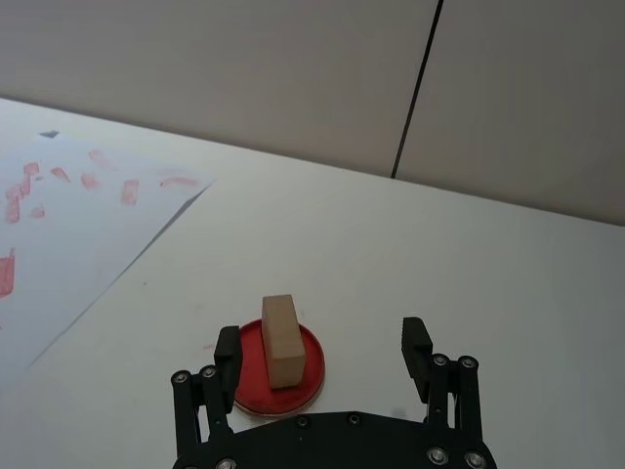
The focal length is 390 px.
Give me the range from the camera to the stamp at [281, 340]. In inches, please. 8.0
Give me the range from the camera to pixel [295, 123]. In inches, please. 16.2
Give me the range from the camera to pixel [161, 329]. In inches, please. 10.2
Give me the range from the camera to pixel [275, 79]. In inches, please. 15.2
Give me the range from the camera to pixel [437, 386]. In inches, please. 5.7
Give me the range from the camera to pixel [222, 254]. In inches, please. 12.5
